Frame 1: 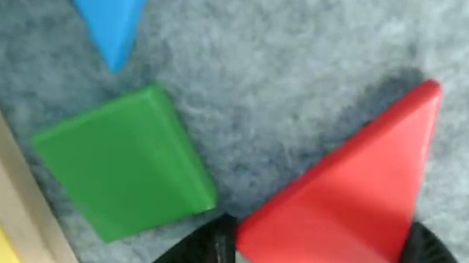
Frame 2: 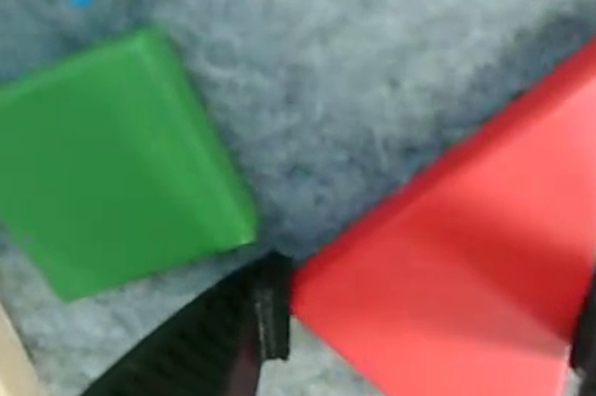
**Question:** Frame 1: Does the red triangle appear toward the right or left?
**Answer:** right

